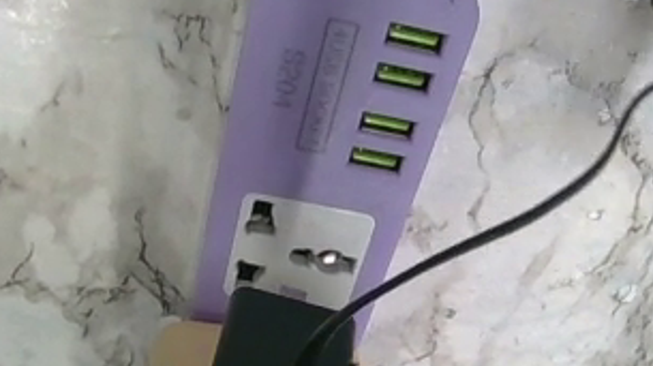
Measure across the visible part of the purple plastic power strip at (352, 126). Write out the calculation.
Actual span ≈ 4.7 cm
Endpoints: (232, 105), (432, 140)
Span in pixels = √((432 − 232)² + (140 − 105)²) = 203 px
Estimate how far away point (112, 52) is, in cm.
21.4
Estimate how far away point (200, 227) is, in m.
0.25
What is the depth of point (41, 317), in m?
0.27
